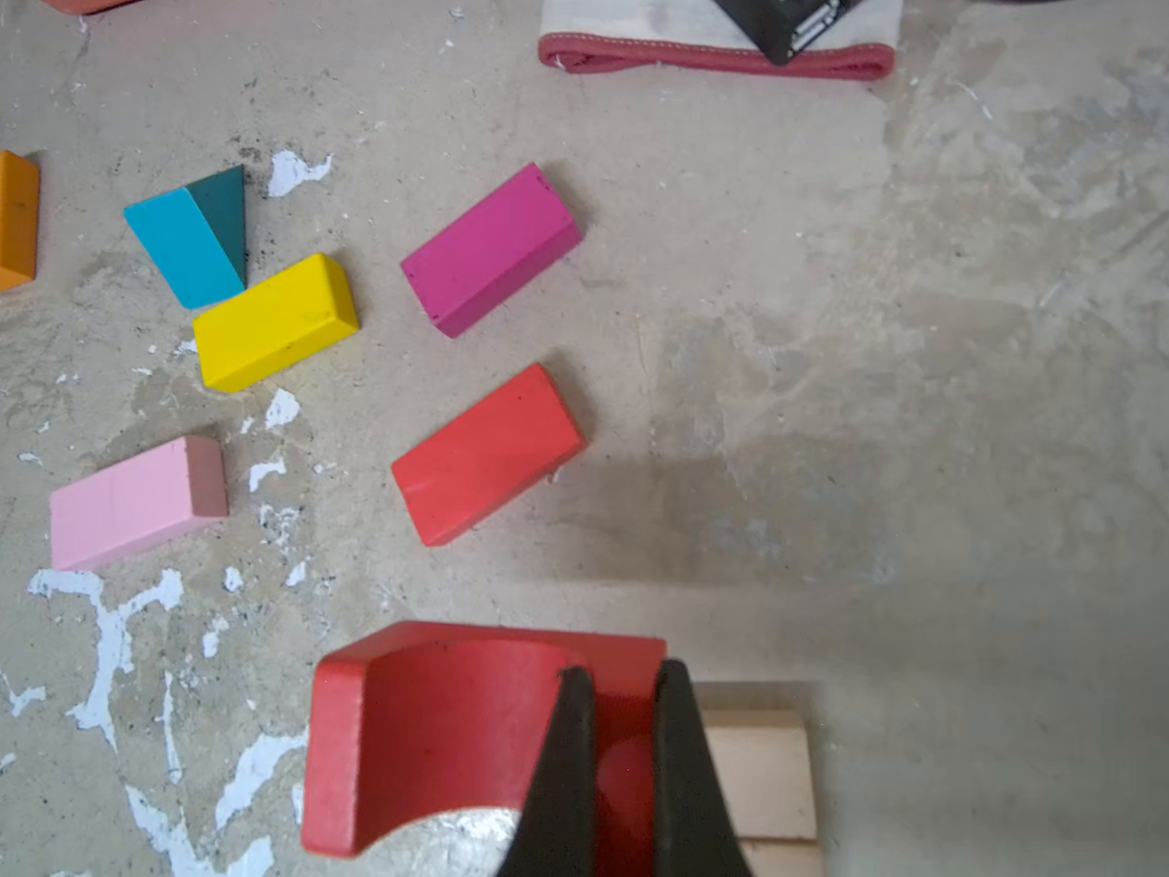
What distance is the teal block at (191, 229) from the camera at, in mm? Around 212 mm
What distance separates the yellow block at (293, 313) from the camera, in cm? Around 20.2 cm
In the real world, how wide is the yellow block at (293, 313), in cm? Around 3.1 cm
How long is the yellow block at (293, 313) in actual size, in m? Around 0.061 m
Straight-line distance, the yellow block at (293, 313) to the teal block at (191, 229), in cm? Around 5.7 cm
